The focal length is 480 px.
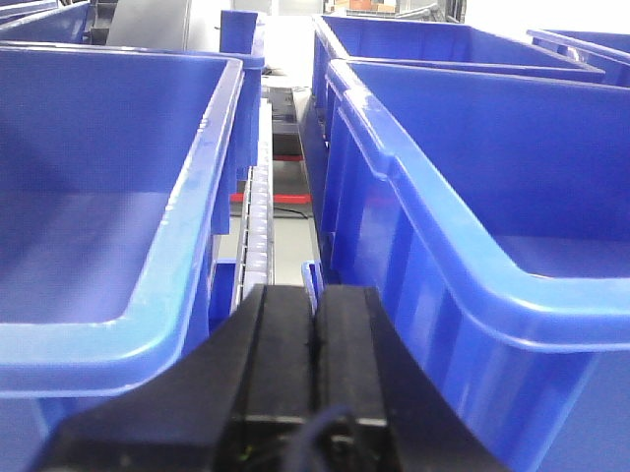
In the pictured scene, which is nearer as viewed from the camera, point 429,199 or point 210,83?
point 429,199

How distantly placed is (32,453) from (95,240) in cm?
34.5

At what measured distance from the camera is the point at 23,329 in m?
0.14

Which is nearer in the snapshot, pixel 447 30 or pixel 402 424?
pixel 402 424

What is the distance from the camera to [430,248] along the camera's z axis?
0.655 ft

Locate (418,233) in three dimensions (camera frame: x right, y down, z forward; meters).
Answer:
(0.051, 0.008, 0.217)

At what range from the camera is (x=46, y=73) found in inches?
19.53

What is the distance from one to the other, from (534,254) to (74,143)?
0.51 meters

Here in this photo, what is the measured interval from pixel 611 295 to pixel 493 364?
0.144 feet

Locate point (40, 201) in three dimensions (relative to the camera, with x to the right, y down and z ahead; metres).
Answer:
(-0.288, -0.015, 0.538)

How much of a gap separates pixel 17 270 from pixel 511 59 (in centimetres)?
76.9

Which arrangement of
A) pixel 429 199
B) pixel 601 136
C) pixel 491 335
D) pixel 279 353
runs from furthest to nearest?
pixel 601 136 → pixel 429 199 → pixel 491 335 → pixel 279 353

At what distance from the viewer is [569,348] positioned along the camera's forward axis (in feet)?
0.50

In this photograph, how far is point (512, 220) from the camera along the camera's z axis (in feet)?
1.81

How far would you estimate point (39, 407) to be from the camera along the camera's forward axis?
0.464ft

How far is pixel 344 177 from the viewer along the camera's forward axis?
0.41 meters

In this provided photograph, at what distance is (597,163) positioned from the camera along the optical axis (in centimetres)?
52.4

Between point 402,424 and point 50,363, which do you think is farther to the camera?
point 50,363

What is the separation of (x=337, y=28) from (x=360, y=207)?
697 mm

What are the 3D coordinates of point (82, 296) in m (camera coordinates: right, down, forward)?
(-0.186, 0.069, 0.411)

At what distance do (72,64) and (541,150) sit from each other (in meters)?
0.49

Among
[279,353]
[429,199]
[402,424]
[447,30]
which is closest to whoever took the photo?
[402,424]

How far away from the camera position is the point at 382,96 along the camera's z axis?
0.48 metres
